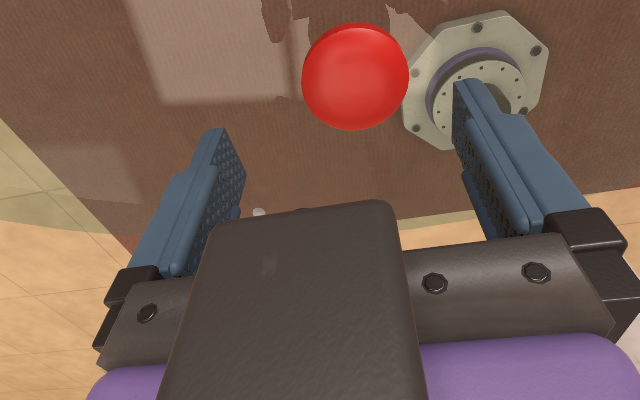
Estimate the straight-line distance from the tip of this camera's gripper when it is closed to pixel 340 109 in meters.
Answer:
0.040

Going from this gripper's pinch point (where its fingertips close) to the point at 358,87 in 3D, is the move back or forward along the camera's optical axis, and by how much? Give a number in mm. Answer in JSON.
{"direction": "forward", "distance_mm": 26}

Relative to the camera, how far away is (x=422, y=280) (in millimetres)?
68

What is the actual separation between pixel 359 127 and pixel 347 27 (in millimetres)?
53

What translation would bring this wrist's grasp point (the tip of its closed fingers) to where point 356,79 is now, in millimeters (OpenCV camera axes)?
(10, -31, 23)

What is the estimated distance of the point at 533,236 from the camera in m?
0.070

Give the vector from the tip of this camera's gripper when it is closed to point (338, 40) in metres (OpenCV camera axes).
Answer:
(0.001, -0.046, 0.013)

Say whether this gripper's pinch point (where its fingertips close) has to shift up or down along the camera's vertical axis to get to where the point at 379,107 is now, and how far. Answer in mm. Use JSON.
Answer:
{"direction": "up", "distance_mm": 20}

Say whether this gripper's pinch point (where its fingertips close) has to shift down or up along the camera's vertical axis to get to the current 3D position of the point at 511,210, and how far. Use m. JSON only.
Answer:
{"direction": "down", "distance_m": 0.032}

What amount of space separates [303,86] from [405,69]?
0.172 feet

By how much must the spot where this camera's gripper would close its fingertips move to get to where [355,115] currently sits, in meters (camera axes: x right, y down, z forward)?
(0.011, -0.016, 0.037)

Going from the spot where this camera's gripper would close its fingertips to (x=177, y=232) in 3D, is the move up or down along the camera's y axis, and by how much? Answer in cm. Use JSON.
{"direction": "down", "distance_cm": 3.9}

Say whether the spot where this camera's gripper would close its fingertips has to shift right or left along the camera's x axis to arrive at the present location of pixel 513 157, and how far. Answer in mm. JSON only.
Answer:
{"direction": "right", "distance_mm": 46}

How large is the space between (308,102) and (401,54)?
0.053 meters

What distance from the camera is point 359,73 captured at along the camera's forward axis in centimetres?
17.6

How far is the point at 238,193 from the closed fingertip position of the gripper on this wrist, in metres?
0.052

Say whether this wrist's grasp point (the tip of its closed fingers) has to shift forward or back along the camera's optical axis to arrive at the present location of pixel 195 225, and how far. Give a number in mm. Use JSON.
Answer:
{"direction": "back", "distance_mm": 42}

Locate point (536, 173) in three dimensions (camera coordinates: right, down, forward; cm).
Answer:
(5.7, -0.7, 9.3)

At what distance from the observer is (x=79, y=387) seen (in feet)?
8.844

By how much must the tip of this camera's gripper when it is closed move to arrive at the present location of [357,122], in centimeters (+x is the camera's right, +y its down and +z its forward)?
(1.3, -1.4, 4.2)
